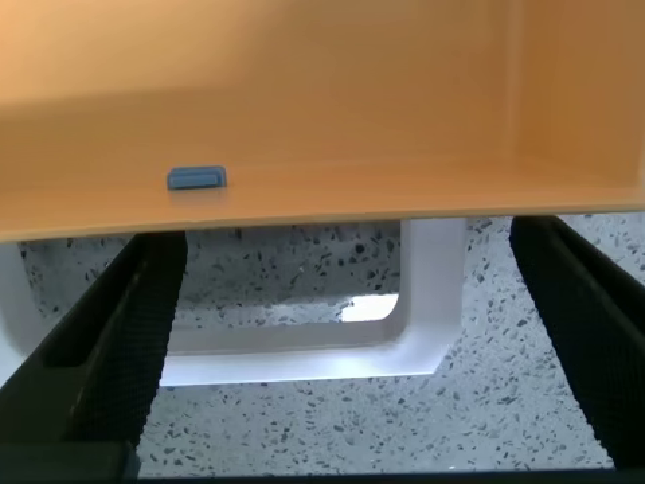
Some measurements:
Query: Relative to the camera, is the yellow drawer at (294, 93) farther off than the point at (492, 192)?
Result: Yes.
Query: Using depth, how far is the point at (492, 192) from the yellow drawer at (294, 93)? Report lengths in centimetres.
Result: Around 6.8 centimetres.
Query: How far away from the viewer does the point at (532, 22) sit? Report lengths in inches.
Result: Around 4.9 inches.
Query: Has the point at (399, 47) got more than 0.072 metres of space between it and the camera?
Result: Yes.
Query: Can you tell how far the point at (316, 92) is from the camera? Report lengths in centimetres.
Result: Around 13.1 centimetres.
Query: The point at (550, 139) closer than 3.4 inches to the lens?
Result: No.
